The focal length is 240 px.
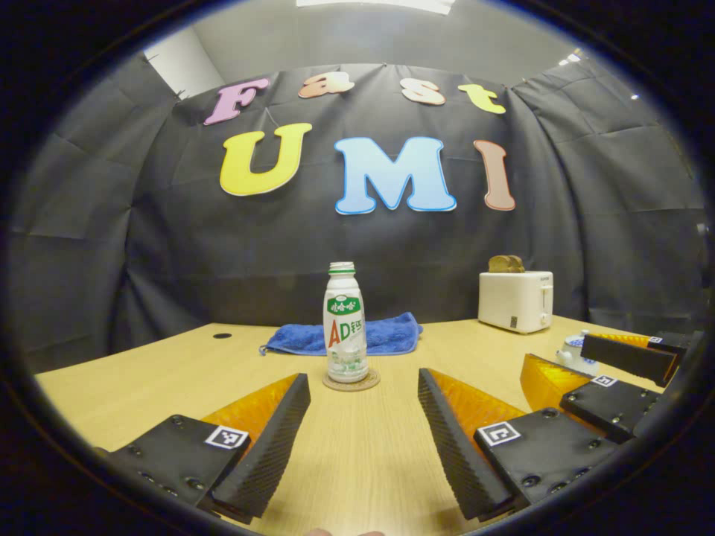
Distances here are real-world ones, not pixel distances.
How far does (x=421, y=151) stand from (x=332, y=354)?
2.362 feet

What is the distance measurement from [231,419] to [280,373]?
14.05 inches

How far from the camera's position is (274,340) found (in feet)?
1.678

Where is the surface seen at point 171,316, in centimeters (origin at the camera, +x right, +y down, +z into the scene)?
(-70.9, 20.5, 69.6)

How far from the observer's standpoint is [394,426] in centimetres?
22.4

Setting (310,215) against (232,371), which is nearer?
(232,371)

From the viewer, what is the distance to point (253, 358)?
0.453m

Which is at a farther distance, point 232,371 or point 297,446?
point 232,371

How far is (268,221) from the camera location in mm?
698

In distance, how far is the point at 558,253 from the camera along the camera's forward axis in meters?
0.724

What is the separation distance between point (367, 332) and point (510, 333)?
386 millimetres

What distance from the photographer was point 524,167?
729 mm

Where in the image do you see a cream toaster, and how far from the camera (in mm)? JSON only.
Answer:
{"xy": [517, 299], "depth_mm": 515}

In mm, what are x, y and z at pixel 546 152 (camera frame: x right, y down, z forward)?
(858, -613, 710)

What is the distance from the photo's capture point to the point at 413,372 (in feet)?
1.257

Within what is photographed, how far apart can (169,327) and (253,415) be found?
0.916 m

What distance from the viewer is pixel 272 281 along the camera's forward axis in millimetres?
708

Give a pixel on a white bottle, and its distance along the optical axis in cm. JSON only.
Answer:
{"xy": [346, 324], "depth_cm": 33.7}

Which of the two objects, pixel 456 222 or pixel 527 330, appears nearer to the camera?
pixel 527 330

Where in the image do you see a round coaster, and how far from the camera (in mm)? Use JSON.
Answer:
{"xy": [357, 386], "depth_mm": 332}

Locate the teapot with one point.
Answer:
(574, 351)

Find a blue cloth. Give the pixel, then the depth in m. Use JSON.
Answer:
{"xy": [378, 336], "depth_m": 0.533}
